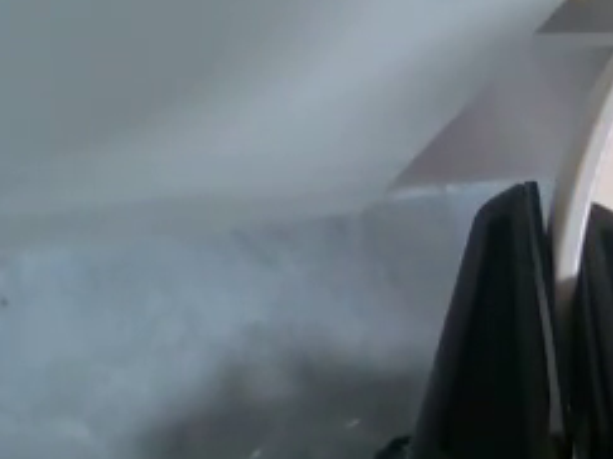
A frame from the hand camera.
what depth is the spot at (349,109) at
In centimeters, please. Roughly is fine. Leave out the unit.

46

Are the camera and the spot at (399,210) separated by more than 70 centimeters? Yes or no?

yes

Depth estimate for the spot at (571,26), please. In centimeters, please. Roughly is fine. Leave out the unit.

45

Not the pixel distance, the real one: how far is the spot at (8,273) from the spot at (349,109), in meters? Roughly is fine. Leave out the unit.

0.41

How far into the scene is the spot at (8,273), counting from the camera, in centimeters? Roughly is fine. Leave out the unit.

75

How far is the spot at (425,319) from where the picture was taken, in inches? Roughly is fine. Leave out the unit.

32

